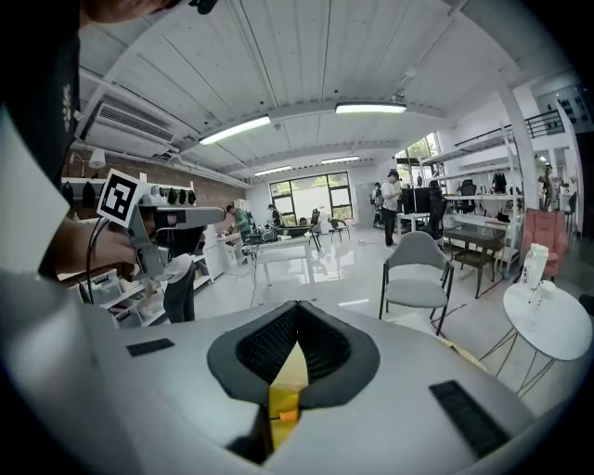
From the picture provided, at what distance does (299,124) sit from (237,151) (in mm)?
1761

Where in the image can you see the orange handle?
[286, 414]

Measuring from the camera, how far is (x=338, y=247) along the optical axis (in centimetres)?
366.4

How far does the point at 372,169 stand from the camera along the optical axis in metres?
4.61

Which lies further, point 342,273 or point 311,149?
point 311,149

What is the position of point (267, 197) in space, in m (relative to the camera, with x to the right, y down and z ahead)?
(-1.017, -1.228, 4.636)

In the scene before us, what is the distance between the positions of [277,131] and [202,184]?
2.50 m

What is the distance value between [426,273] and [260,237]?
2378 millimetres

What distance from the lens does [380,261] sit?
2.38 metres

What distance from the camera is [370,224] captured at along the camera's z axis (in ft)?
16.86

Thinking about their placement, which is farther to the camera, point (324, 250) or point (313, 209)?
point (313, 209)

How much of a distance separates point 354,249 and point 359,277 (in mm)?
1371

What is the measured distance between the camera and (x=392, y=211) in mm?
2551

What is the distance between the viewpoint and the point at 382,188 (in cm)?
252.5

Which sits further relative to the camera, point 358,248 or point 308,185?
point 308,185

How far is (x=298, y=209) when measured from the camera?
473.6 centimetres

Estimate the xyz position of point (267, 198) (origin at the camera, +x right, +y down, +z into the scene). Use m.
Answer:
(-1.017, -1.197, 4.643)

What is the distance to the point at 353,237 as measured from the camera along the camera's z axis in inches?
171.38
